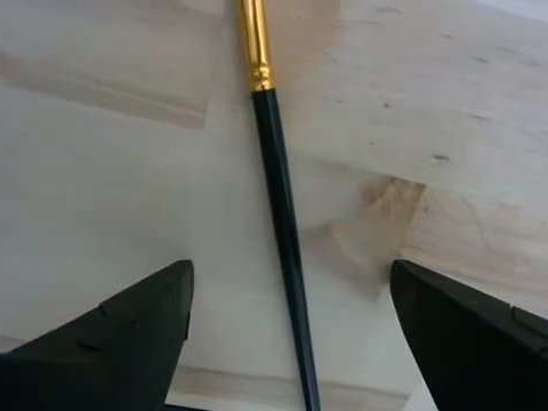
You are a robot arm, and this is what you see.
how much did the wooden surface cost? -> I can't tell what the wooden surface cost from a photo.
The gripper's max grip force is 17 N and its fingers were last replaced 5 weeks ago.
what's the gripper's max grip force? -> The gripper's max grip force is 17 N.
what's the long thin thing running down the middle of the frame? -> A paintbrush, partly out of frame
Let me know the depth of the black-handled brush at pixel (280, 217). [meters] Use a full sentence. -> The black-handled brush at pixel (280, 217) appears at a camera distance of 0.104 m.
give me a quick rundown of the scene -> A slim brush with a black handle and gold-coloured metal section lies on a pale wooden surface, running from the top edge to the bottom. The wood has some knots and browner patches. Two dark gripper fingers reach in from the lower left and lower right, one on each side of the brush.
